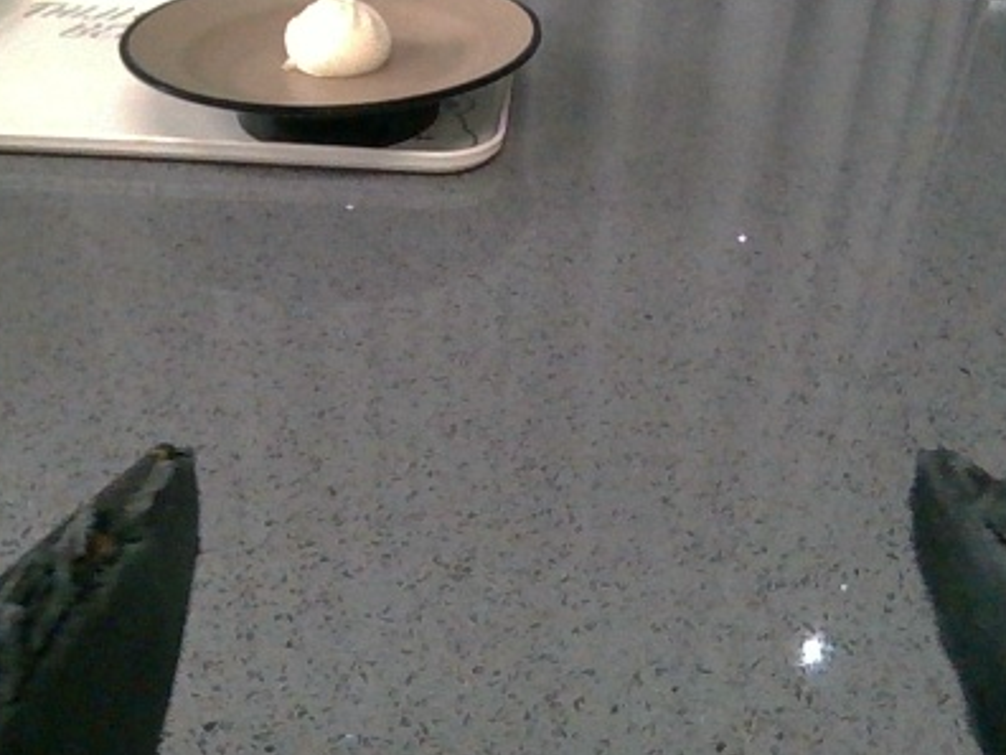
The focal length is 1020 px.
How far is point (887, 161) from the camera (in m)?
0.527
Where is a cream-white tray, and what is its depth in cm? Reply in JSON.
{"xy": [24, 72], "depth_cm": 63.0}
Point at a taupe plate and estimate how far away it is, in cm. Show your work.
Position in the image: (209, 47)
Edges: (120, 44), (537, 44)
Apparent size = 537 - 120 = 417 px
Real size ≈ 21.9 cm
Depth = focal length × real size / apparent size = 1020 × 21.9 / 417 = 53.6 cm
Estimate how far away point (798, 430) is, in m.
0.346
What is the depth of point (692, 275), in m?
0.431
